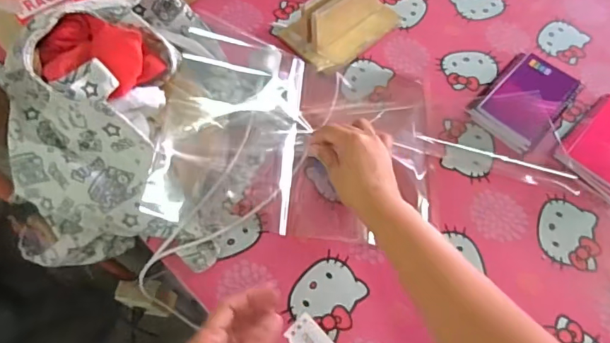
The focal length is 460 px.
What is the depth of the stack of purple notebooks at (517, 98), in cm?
61.9
